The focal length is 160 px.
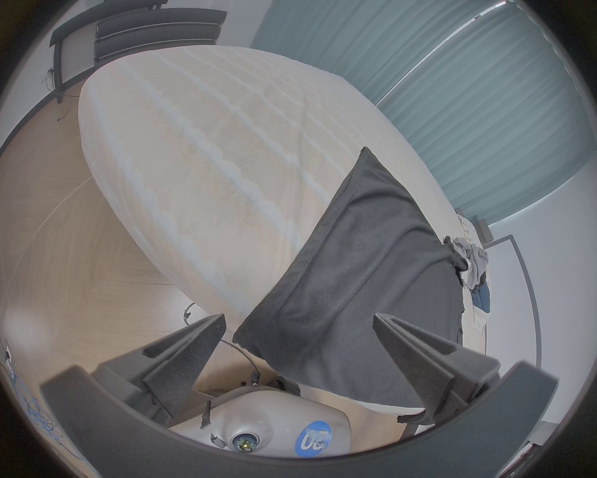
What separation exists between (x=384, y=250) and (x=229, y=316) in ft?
0.644

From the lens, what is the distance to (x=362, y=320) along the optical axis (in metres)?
0.148

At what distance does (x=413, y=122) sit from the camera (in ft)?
3.379

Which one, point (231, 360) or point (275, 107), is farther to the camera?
point (231, 360)

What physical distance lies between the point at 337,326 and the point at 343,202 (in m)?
0.140

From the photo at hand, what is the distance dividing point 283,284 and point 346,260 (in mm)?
72

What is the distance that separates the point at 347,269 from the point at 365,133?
16.77 inches

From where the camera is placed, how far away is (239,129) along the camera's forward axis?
0.165 metres

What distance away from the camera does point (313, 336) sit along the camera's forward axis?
12.3cm

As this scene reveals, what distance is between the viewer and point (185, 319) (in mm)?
382

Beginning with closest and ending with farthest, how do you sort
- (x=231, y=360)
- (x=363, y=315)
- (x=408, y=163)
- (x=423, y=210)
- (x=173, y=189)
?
1. (x=173, y=189)
2. (x=363, y=315)
3. (x=423, y=210)
4. (x=231, y=360)
5. (x=408, y=163)

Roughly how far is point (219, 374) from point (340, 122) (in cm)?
83.7

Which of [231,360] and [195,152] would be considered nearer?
[195,152]

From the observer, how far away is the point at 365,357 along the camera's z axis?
0.137 metres

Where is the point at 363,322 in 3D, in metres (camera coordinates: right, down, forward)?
(0.068, 0.087, 0.147)

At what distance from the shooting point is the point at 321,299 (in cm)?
13.4

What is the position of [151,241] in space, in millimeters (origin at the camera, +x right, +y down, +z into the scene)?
(-130, 3, 113)

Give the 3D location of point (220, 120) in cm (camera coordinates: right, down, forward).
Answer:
(-9.3, -14.2, 15.6)

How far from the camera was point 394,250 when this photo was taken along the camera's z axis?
21.7 cm

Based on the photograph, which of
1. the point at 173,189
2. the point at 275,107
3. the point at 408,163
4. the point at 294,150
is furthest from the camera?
the point at 408,163

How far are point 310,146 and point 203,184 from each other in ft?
0.542

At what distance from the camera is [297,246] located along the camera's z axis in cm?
14.8

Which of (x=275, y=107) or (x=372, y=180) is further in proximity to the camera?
(x=372, y=180)
